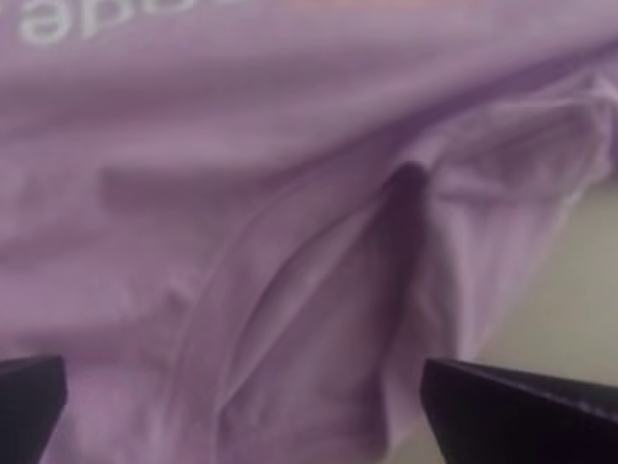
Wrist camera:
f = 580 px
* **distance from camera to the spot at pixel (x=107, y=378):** 18.9cm
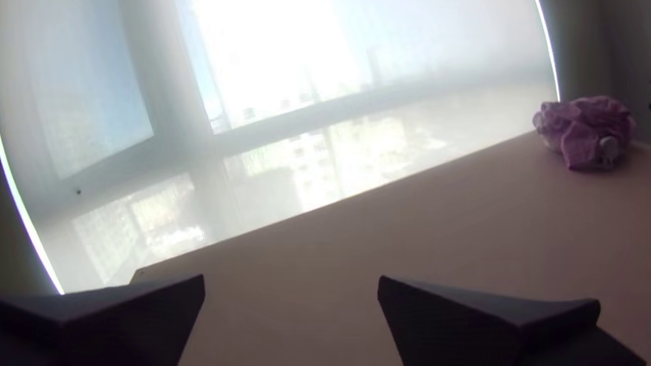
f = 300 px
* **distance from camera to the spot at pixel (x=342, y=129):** 73.5cm
